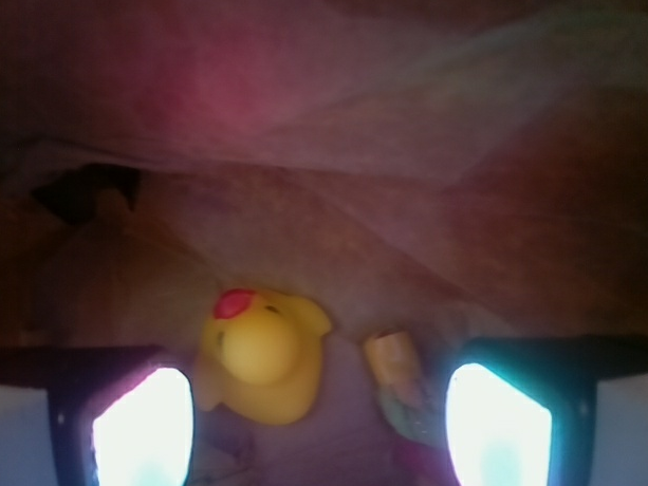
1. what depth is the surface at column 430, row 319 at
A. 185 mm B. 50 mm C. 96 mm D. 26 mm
C
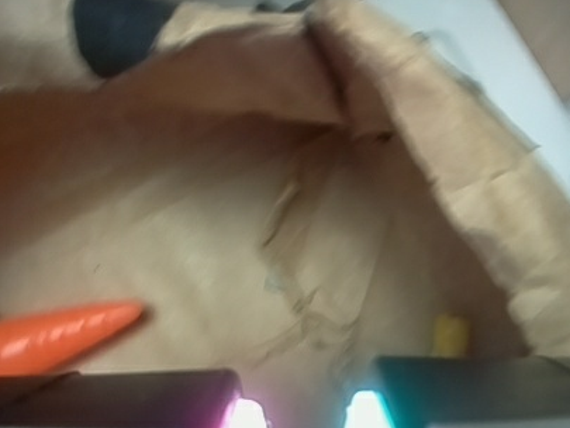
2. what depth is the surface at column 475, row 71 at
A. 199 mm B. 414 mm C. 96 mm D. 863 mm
A
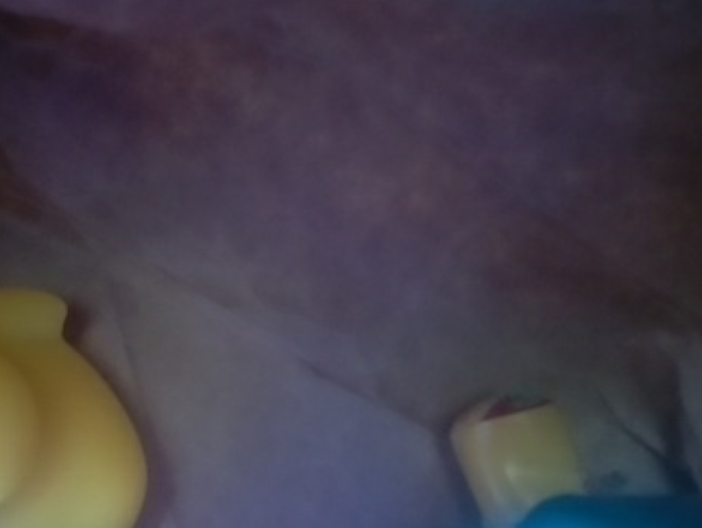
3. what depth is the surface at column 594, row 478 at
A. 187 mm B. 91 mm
B
